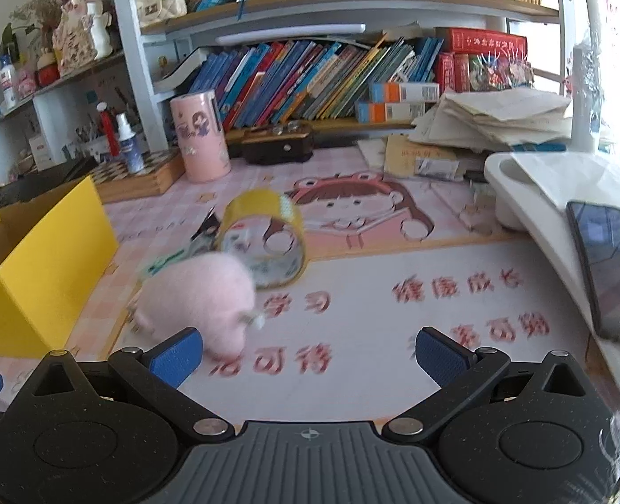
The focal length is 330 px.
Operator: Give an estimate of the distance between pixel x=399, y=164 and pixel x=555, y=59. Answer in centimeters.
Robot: Roughly 52 cm.
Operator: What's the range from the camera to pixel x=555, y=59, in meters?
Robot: Estimated at 0.52 m.
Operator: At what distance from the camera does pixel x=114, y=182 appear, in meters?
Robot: Looks like 0.55 m.
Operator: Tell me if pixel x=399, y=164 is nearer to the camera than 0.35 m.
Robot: No.
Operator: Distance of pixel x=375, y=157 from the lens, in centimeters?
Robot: Somewhere near 57 cm.
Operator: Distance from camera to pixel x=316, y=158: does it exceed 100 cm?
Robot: No.
